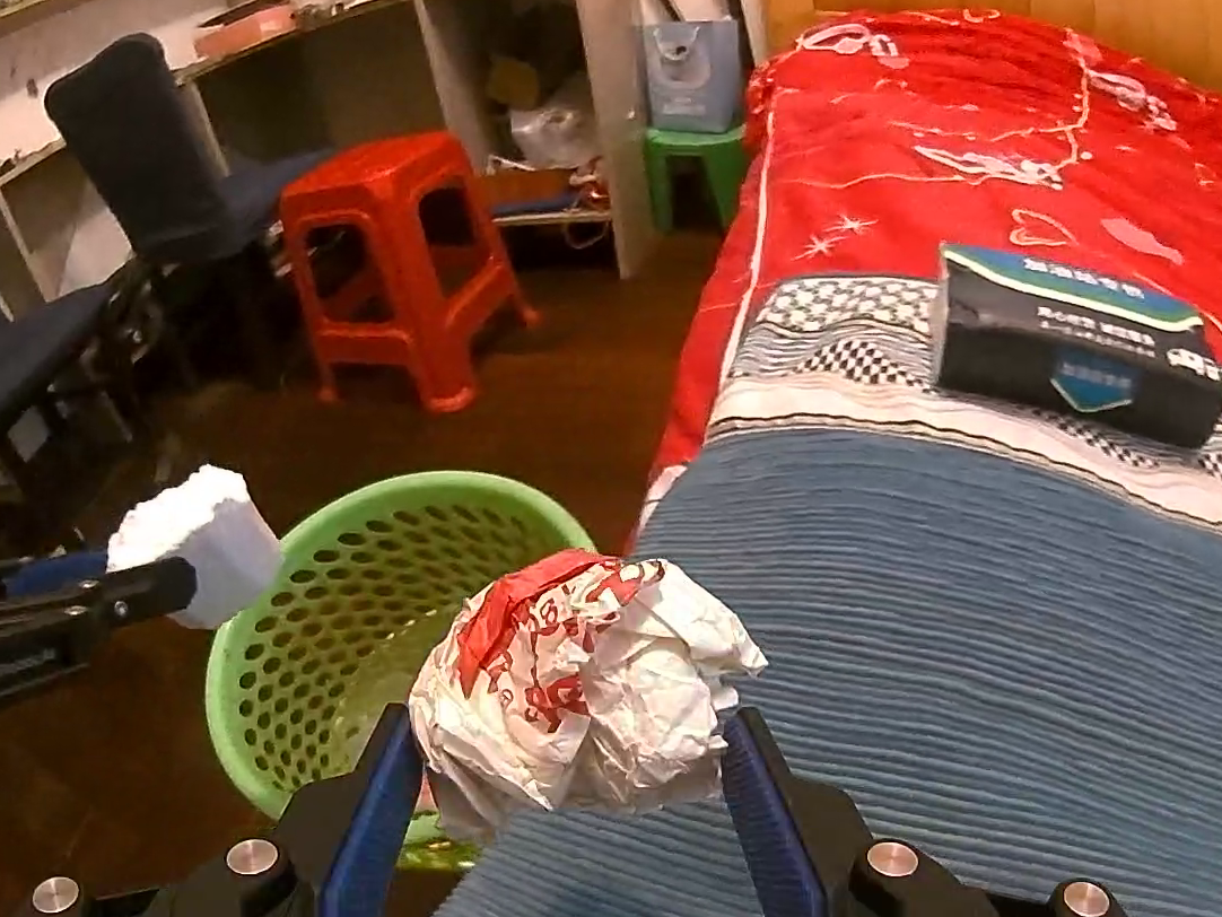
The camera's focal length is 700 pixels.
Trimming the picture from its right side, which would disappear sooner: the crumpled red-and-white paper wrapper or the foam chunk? the crumpled red-and-white paper wrapper
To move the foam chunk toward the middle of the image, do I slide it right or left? right
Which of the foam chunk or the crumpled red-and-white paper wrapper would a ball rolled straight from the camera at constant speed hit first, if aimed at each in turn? the crumpled red-and-white paper wrapper
